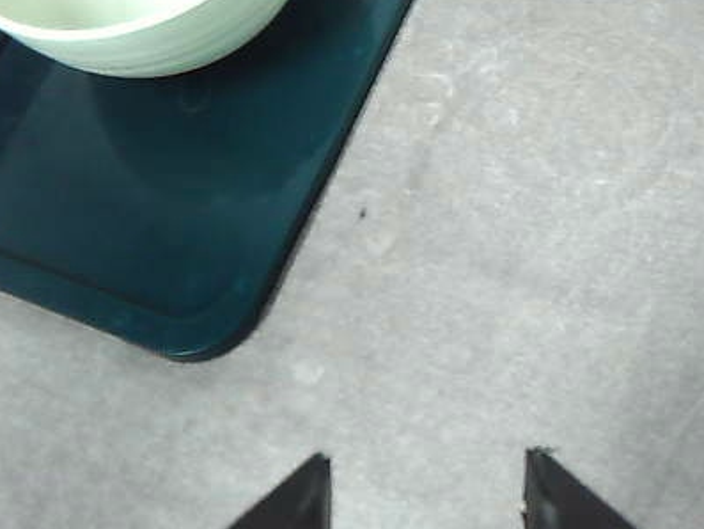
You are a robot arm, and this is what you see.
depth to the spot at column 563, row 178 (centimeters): 27.2
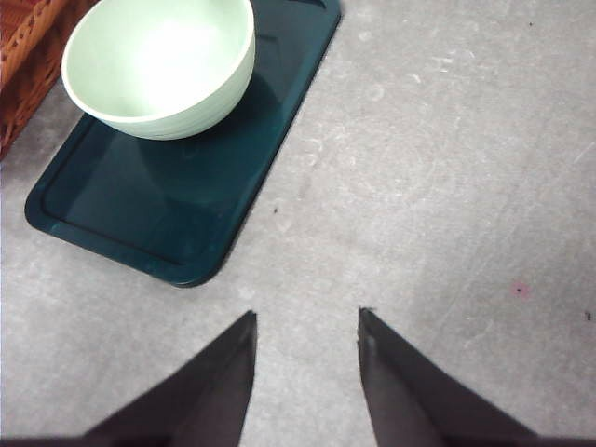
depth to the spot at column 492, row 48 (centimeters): 31.4
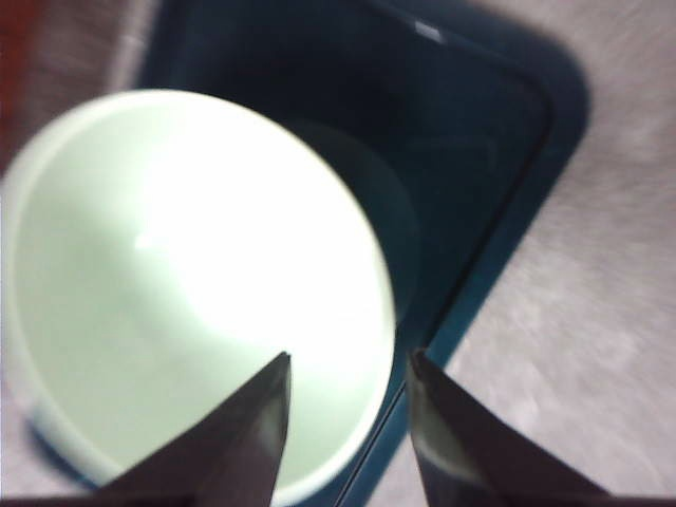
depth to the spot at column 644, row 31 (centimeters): 15.5
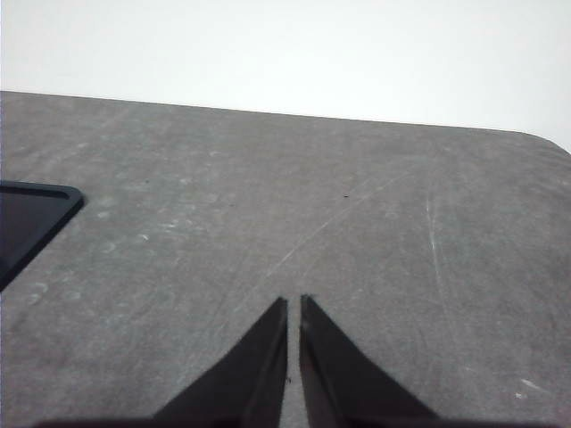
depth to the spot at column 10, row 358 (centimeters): 24.8
